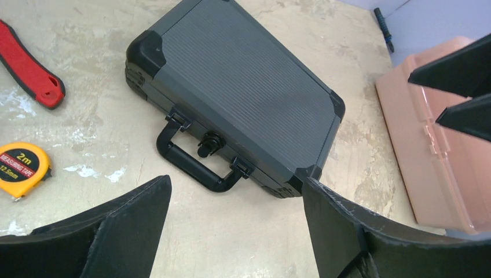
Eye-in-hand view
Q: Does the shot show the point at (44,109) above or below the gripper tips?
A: above
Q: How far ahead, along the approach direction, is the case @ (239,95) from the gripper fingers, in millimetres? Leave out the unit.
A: 210
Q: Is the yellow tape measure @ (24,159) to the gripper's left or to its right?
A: left
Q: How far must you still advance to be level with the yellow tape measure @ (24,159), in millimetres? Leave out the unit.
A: 98
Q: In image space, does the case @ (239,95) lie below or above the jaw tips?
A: above
